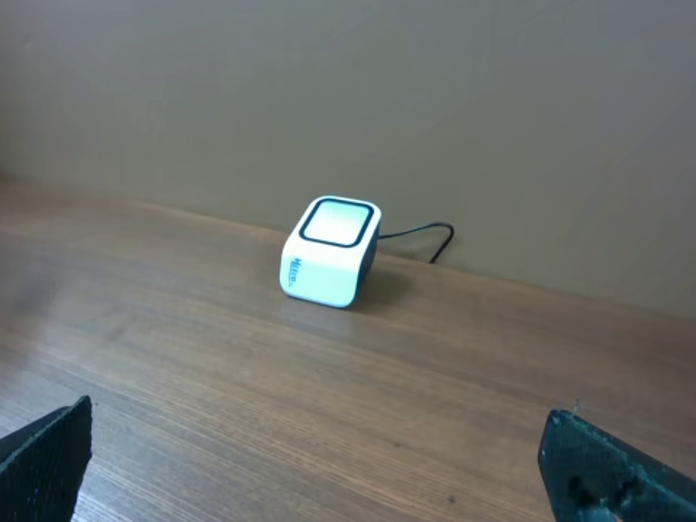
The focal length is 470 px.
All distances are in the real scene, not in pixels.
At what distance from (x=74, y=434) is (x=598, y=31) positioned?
1.870ft

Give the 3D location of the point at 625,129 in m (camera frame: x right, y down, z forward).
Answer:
(0.292, -0.139, 0.515)

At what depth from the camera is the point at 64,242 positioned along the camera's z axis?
23.99 inches

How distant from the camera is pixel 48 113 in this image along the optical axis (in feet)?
2.58

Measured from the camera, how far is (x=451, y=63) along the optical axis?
54.6 cm

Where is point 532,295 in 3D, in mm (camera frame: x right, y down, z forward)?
(221, 41, 582)

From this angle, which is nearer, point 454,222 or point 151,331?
point 151,331

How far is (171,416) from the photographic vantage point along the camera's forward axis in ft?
1.14

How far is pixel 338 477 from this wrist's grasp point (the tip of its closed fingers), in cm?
24.4

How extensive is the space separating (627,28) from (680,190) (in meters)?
0.18

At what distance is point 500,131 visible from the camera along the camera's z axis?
0.56 metres

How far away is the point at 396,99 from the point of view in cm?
58.2

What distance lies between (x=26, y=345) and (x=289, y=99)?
1.401ft

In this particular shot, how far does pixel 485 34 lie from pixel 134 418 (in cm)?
51.4

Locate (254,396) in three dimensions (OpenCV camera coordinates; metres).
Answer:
(-0.076, 0.110, 0.376)

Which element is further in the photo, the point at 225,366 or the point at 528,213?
the point at 528,213

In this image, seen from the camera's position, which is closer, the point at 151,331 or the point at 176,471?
the point at 176,471

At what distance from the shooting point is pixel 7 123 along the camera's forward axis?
82.9cm

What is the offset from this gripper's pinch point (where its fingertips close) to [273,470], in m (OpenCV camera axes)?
(-0.044, 0.106, 0.218)

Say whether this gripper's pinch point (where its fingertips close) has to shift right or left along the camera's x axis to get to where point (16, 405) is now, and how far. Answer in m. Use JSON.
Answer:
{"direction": "left", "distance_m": 0.246}

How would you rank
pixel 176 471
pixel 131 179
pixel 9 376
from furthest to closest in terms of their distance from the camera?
pixel 131 179 → pixel 9 376 → pixel 176 471

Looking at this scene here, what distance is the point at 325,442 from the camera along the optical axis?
33.9 cm

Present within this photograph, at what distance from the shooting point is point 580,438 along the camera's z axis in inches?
3.31

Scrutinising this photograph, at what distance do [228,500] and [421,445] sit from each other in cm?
14.1

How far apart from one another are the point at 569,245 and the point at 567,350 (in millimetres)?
153

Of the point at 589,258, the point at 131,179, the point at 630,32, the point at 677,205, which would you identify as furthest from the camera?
the point at 131,179

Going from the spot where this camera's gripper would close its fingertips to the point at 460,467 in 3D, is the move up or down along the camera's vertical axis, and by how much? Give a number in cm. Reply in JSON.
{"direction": "down", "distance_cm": 10.9}
